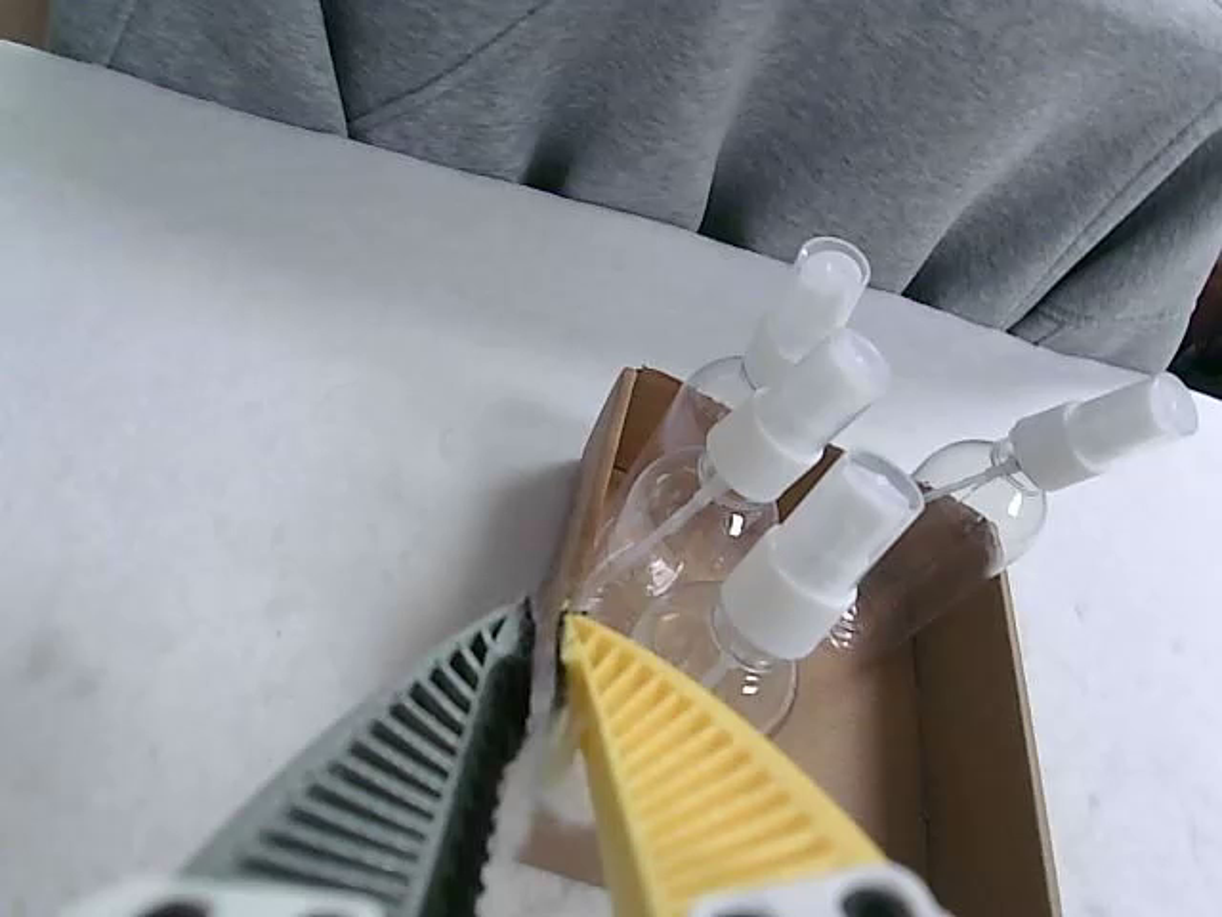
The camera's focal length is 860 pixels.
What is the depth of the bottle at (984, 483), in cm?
24.6
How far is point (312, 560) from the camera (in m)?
0.27
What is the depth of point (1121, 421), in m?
0.22
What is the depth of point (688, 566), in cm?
21.4
